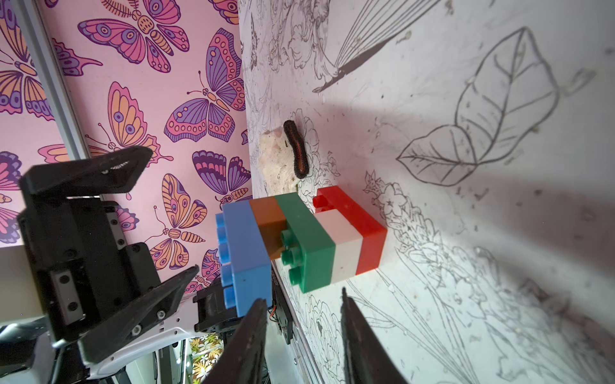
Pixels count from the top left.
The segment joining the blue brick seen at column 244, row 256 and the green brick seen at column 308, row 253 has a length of 34 mm.
